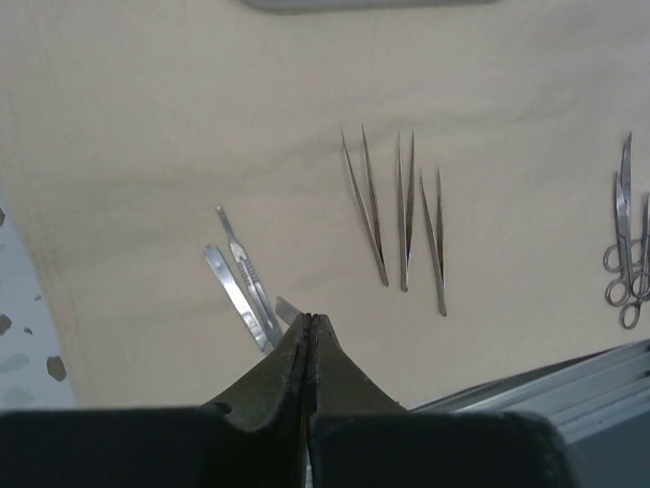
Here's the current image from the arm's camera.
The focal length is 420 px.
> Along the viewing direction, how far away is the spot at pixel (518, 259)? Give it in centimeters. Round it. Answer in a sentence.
The estimated depth of the spot at pixel (518, 259) from the camera is 38 centimeters.
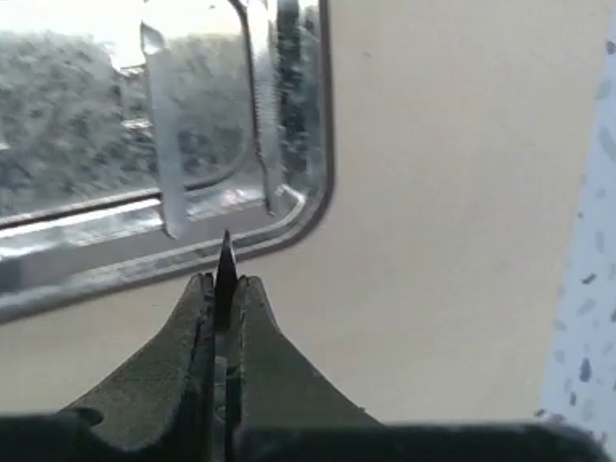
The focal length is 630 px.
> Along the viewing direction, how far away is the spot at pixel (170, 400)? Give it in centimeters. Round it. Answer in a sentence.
The estimated depth of the spot at pixel (170, 400) from the camera is 8 centimeters.
